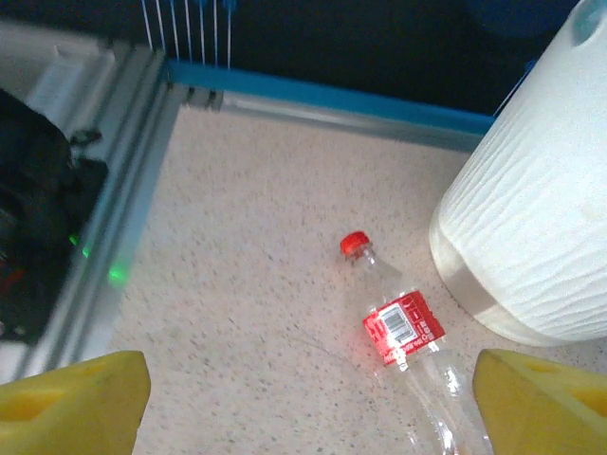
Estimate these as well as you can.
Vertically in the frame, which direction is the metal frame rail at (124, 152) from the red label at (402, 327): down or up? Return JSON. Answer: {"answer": "up"}
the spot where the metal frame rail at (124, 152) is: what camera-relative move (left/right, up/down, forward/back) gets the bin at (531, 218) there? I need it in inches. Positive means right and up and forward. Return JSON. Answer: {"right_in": -15.0, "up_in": 3.2, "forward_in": 5.9}
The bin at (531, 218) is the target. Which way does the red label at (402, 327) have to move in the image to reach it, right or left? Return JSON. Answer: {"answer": "right"}
